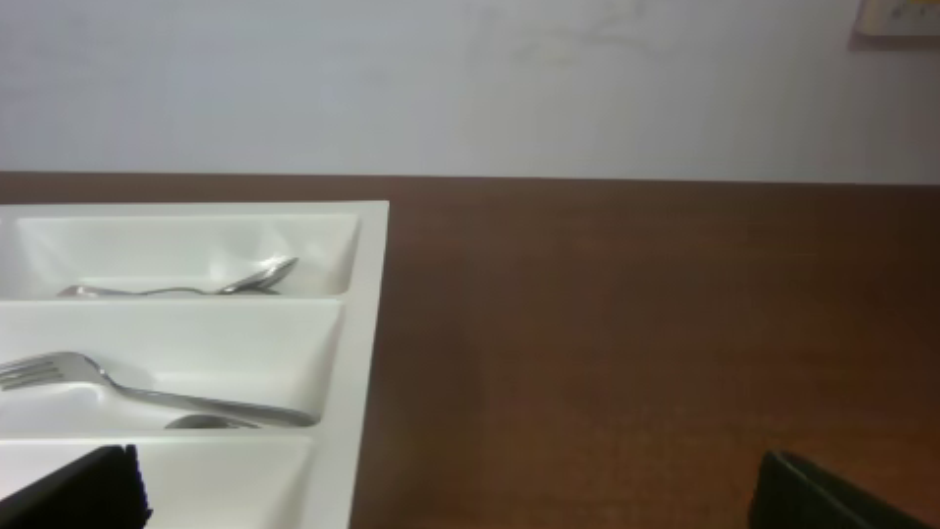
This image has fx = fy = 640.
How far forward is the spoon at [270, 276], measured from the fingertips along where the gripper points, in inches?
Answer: Close to 13.0 in.
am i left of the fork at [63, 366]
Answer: no
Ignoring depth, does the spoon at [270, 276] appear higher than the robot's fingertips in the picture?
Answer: Yes.
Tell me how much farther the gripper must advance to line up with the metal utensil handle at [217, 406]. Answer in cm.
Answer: That'd be 20.1 cm.
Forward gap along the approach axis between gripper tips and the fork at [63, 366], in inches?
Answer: 8.9 in from the fingertips.
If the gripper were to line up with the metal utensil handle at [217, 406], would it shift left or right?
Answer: Left, that's it.
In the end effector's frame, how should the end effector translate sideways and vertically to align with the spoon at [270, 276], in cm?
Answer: The alignment correction needed for the spoon at [270, 276] in gripper coordinates is 12.3 cm to the left and 13.6 cm down.
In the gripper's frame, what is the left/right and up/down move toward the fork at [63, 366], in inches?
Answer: In the gripper's own frame, pointing the fingers straight at the fork at [63, 366] calls for a shift of 8.5 in to the left and 5.5 in down.
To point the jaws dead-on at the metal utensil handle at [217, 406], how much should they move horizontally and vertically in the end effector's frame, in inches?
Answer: To line the gripper up with the metal utensil handle at [217, 406] in its own frame, it should move 4.8 in to the left and 5.8 in down.
